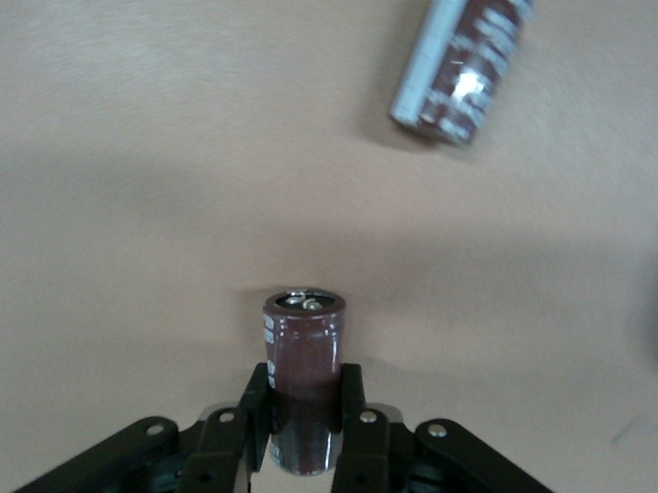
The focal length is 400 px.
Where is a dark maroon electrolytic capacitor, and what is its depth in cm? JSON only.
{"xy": [302, 354], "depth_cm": 13.0}
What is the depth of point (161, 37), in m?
0.138
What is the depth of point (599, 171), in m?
0.153
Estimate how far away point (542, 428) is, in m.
0.179
